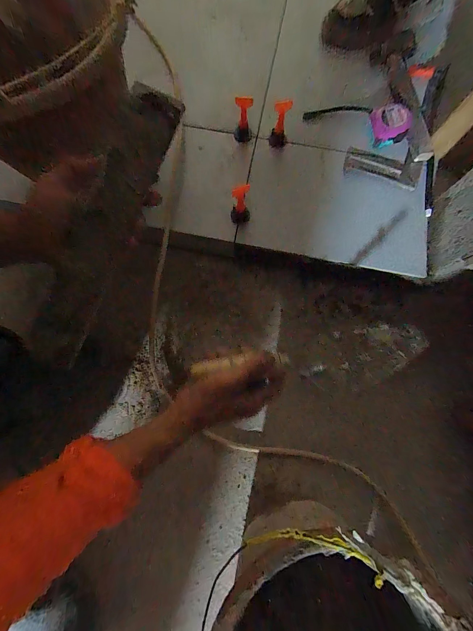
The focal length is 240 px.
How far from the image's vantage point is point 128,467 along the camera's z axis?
0.246m

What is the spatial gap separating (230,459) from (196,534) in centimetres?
12.8

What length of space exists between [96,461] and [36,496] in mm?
47

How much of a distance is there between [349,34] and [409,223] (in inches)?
18.30

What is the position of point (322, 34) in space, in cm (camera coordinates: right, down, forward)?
(18.8, -60.9, 53.1)

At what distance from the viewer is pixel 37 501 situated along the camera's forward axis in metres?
0.207

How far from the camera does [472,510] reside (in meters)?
0.373

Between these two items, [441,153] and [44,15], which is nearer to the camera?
[44,15]

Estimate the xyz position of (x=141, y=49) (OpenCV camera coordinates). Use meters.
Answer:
(-0.207, -0.578, 0.531)

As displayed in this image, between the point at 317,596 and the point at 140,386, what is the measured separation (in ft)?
1.420

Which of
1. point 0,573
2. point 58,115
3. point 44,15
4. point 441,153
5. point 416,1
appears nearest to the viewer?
point 0,573

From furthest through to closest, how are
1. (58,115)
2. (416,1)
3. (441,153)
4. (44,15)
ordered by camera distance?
(416,1) > (441,153) > (44,15) > (58,115)

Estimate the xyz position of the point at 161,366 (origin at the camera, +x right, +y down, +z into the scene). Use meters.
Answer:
(-0.144, 0.098, 0.469)

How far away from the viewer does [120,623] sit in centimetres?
37.4

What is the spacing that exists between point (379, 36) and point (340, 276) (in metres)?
0.546

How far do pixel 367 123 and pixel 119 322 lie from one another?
0.603 m

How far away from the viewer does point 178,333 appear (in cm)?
48.3

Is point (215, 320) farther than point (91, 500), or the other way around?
point (215, 320)

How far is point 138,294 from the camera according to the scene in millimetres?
475

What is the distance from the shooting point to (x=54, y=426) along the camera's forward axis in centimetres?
42.3

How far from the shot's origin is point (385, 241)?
430mm

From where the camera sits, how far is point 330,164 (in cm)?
46.0
